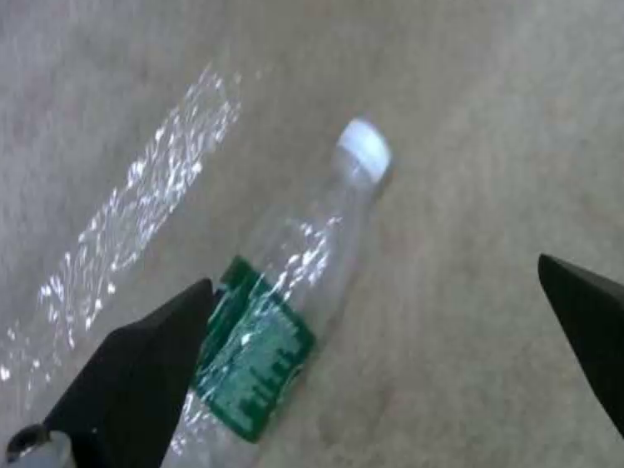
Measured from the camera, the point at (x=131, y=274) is 27.6 centimetres away.
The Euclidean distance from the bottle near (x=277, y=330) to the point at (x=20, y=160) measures 22.3 centimetres.
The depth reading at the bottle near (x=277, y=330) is 20.3 centimetres.
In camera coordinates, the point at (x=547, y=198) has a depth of 25.4 centimetres.
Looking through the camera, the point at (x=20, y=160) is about 30.0 centimetres away.
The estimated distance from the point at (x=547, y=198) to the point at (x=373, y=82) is 12.8 centimetres.
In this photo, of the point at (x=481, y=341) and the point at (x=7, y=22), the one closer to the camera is the point at (x=481, y=341).
